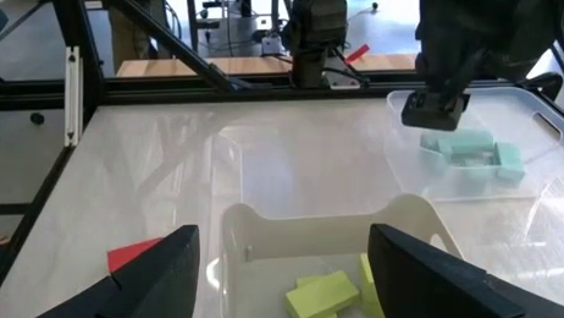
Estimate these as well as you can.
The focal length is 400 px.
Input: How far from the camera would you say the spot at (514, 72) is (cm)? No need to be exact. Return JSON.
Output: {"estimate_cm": 37}
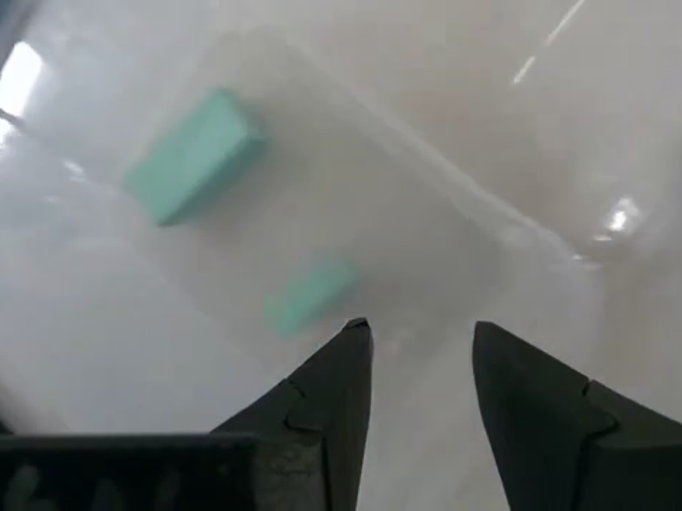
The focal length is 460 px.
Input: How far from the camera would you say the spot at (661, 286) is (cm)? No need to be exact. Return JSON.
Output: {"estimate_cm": 17}
